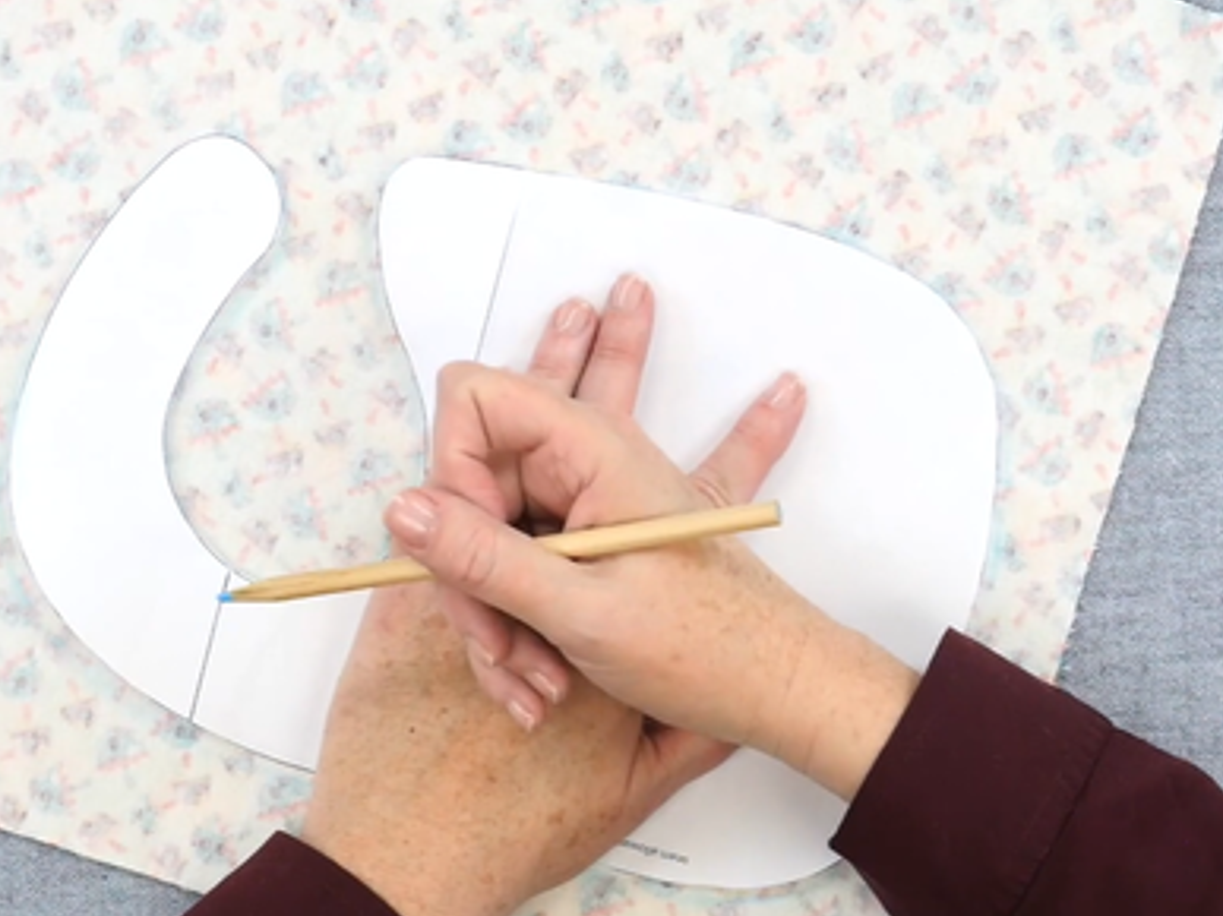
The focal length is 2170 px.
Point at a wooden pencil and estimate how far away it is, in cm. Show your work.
Position in the image: (557, 541)
Edge pixels: (222, 598), (778, 510)
Span in pixels = √((778 − 222)² + (598 − 510)²) = 563 px
Actual span ≈ 14.2 cm
Distance from the camera = focal length × actual span / span in pixels = 2170 × 14.2 / 563 = 54.7 cm
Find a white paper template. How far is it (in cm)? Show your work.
Position in the image: (497, 301)
Edge pixels: (23, 415), (990, 462)
Span in pixels = √((990 − 23)² + (462 − 415)²) = 968 px
Actual span ≈ 29.6 cm
Distance from the camera = focal length × actual span / span in pixels = 2170 × 29.6 / 968 = 66.4 cm
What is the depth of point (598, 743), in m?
0.620
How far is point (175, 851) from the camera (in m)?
0.669
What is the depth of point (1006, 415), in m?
0.651
